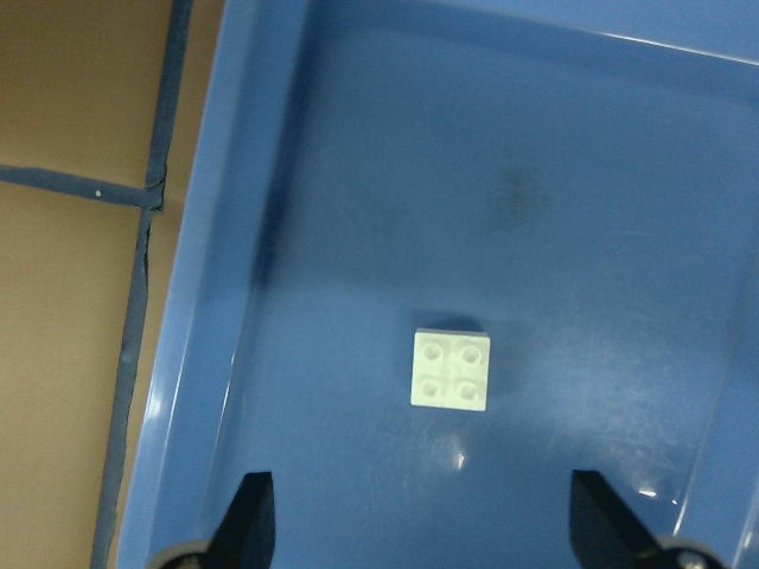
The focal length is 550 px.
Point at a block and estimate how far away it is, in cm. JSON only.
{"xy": [448, 373], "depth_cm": 25.4}
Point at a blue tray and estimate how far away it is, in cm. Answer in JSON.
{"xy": [489, 168], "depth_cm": 26.4}
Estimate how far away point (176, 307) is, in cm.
24.8
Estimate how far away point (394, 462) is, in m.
0.279
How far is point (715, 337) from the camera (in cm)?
25.7
